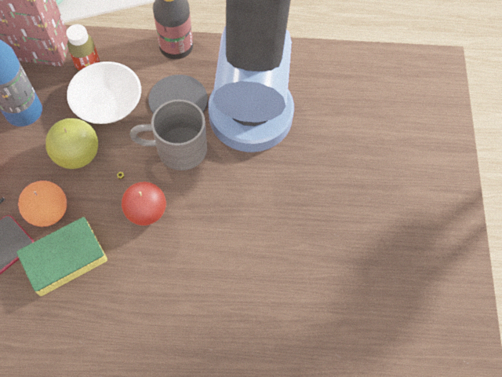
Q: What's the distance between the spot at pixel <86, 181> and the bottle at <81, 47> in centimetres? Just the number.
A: 21.3
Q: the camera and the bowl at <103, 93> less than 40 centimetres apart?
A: No
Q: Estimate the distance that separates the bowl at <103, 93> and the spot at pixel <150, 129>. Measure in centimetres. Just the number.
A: 15.5
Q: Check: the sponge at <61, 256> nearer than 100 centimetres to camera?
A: Yes
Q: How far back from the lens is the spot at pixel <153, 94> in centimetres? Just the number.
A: 99.9
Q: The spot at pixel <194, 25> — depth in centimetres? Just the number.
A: 220.9
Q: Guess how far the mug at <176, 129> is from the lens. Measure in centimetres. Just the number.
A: 97.2
